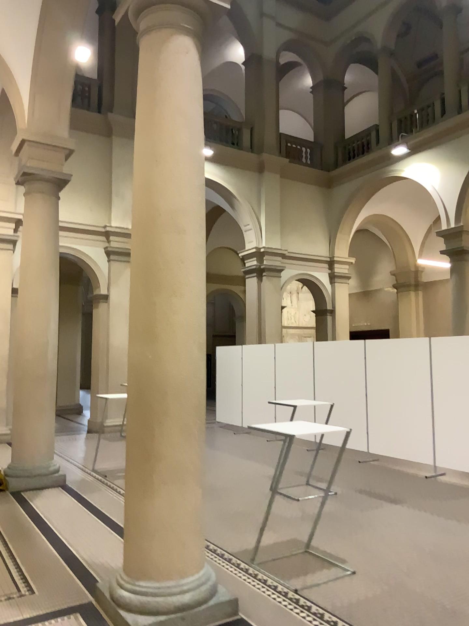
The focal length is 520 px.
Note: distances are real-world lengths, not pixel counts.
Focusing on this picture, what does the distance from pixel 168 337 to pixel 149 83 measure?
1808 millimetres

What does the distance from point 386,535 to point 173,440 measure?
255cm

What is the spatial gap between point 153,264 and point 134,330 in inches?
18.2

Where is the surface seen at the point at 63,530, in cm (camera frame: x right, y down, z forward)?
(-160, 211, 489)

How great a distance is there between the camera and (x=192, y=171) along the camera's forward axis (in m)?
3.49

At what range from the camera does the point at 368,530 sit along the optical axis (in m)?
4.82

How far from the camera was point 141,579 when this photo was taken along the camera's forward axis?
329cm

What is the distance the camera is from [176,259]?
11.2ft

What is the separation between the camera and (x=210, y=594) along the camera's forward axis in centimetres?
327

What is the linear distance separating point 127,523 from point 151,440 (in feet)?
1.89

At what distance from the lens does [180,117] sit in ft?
11.5

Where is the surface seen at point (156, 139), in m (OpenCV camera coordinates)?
(-0.53, -1.13, 3.54)

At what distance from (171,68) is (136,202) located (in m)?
0.95

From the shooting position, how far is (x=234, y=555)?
4297mm

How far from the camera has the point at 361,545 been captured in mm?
4480

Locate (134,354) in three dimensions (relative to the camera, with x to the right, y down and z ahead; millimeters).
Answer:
(-659, 321, 3451)

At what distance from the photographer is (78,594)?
362cm
